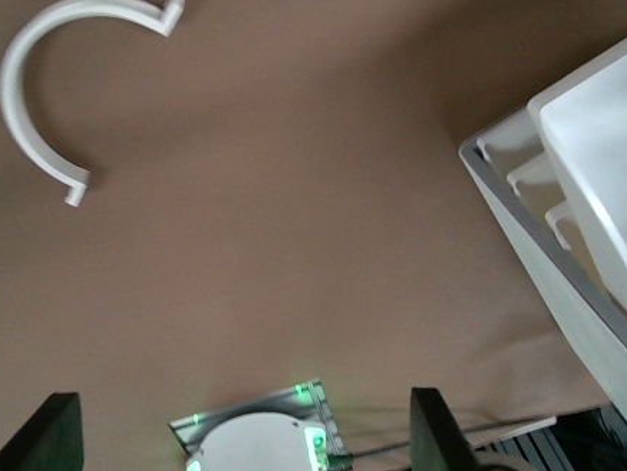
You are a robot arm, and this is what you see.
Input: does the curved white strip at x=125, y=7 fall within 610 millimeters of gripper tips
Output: yes
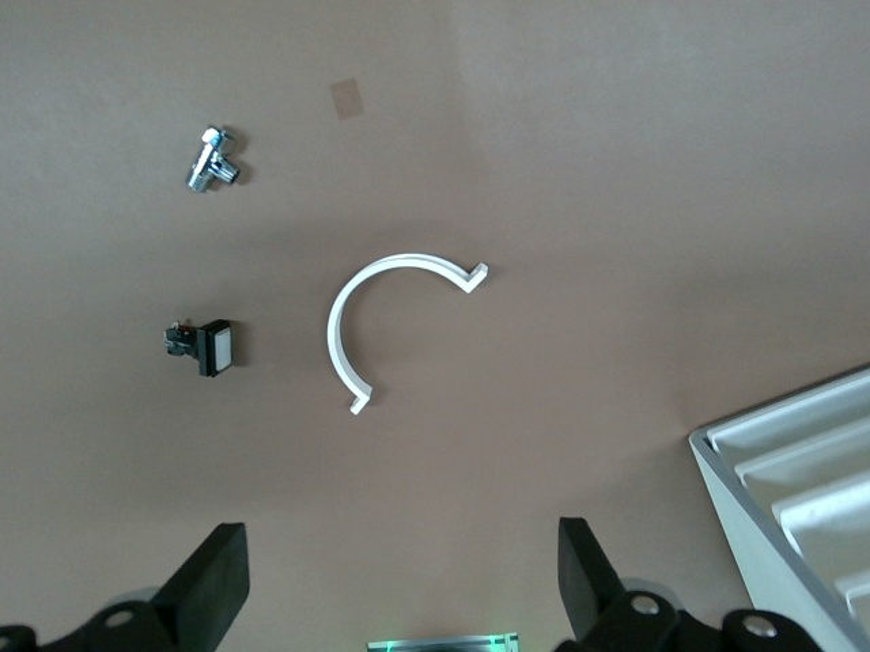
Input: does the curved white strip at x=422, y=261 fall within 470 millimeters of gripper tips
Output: yes
